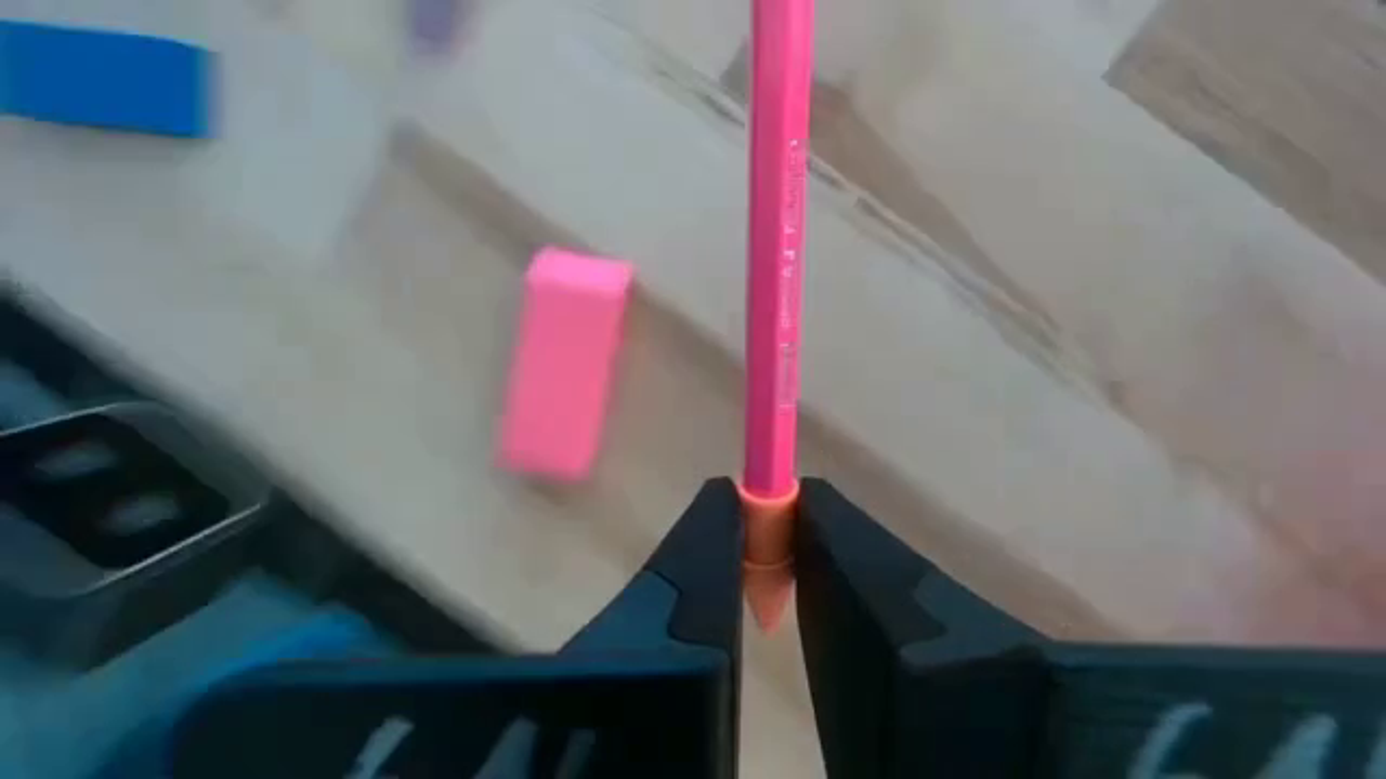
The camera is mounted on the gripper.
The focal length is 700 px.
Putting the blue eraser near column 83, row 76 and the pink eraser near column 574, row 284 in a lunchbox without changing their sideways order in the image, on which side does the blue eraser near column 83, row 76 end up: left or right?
left

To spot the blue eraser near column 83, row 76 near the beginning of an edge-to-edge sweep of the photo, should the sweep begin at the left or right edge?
left

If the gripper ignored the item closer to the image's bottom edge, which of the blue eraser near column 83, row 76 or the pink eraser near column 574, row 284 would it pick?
the blue eraser

